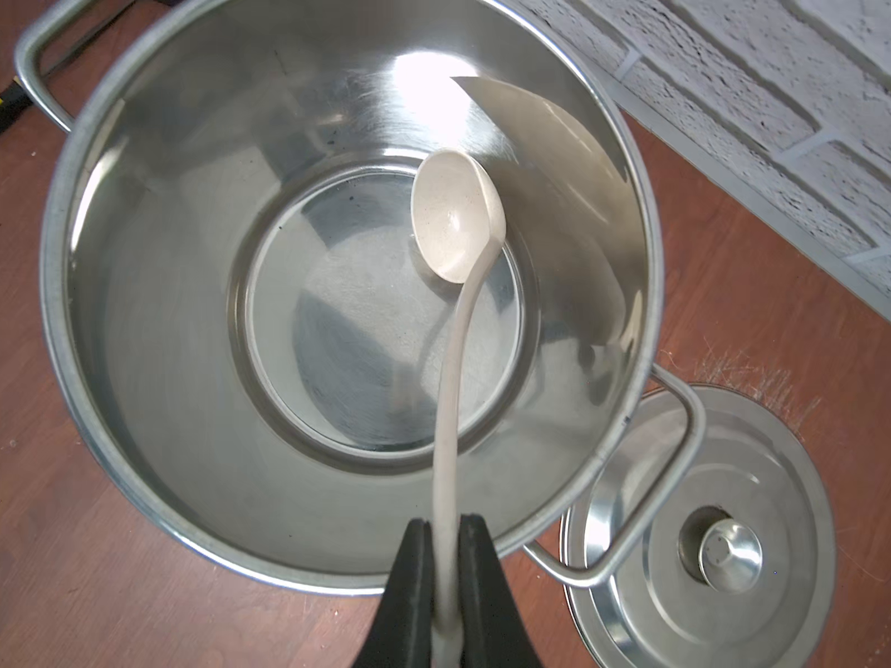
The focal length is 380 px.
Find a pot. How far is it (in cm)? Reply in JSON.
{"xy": [248, 307], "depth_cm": 30.6}
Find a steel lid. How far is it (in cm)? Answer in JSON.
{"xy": [719, 594], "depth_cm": 32.0}
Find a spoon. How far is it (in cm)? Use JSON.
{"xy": [455, 205], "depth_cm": 25.7}
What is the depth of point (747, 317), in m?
0.366
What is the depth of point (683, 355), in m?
0.354
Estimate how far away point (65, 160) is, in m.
0.151
